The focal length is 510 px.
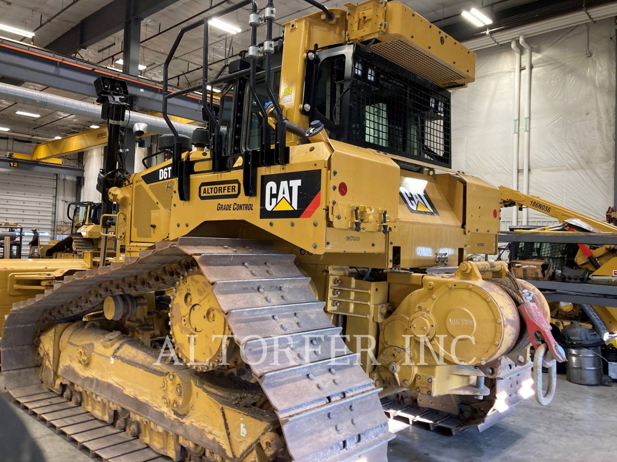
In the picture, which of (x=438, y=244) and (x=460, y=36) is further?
(x=460, y=36)

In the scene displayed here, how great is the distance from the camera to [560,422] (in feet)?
17.1

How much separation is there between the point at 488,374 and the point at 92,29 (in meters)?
13.6

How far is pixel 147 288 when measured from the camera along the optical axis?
3947 mm

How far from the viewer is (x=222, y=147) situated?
398 centimetres

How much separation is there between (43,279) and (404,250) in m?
4.55

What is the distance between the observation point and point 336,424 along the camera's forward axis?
8.99 feet

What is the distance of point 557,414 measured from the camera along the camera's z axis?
5457 millimetres

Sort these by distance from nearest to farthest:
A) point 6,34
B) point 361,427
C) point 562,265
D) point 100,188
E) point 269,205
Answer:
1. point 361,427
2. point 269,205
3. point 100,188
4. point 562,265
5. point 6,34

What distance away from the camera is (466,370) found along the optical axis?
3701 millimetres

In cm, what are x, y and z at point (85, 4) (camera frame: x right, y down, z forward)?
(-574, -586, 1304)

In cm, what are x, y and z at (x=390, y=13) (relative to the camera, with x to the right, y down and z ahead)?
(61, -162, 376)

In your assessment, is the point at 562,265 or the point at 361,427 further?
the point at 562,265

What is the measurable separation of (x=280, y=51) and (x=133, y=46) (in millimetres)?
8646

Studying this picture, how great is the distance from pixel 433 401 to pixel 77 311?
11.7 ft

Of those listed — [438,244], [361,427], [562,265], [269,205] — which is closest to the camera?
[361,427]

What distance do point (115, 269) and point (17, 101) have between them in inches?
402

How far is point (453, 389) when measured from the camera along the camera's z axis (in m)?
3.74

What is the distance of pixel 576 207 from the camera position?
11.7 metres

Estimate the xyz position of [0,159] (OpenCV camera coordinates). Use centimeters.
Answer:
(-1446, -337, 2377)

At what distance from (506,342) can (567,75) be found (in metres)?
10.8

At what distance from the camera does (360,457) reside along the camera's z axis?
2.77 meters

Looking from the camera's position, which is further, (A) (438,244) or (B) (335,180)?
(A) (438,244)
